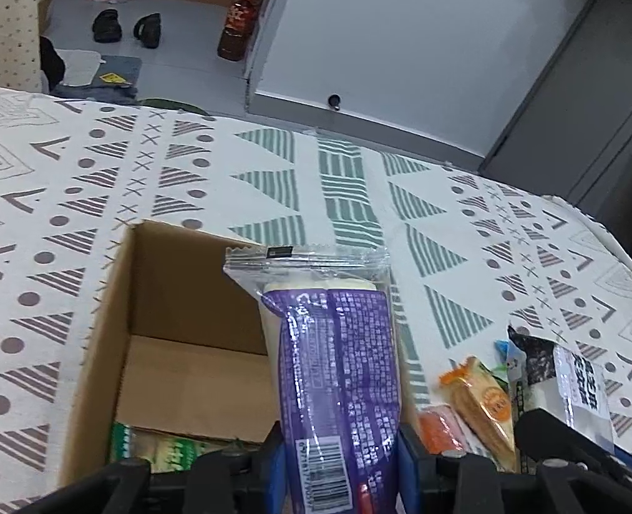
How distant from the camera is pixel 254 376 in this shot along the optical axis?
0.30 m

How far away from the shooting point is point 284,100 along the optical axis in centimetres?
149.1

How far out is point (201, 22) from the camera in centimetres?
197.3

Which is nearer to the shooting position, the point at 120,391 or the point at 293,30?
the point at 120,391

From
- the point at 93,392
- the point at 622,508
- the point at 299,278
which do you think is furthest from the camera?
the point at 93,392

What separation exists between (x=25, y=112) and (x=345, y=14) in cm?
111.3

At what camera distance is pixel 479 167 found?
68.75 inches

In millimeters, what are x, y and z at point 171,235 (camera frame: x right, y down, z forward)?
(-80, -13, 248)

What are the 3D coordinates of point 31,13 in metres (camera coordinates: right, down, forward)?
(-0.487, -0.435, 0.606)

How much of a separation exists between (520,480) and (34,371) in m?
0.29

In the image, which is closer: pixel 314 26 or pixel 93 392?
pixel 93 392

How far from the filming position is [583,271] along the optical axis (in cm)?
54.6

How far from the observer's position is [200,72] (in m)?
1.61

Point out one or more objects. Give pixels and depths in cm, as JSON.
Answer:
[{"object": "long purple snack pack", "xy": [335, 380], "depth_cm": 12.9}, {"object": "green-labelled packet", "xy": [157, 448], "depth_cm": 22.7}, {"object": "white pack", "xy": [578, 389], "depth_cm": 16.8}, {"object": "open cardboard box", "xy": [101, 355], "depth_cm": 19.4}]

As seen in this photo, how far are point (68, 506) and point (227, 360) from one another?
0.23 meters

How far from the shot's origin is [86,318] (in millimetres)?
299

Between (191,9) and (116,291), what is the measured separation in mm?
2340

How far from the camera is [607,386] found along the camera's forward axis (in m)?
0.41
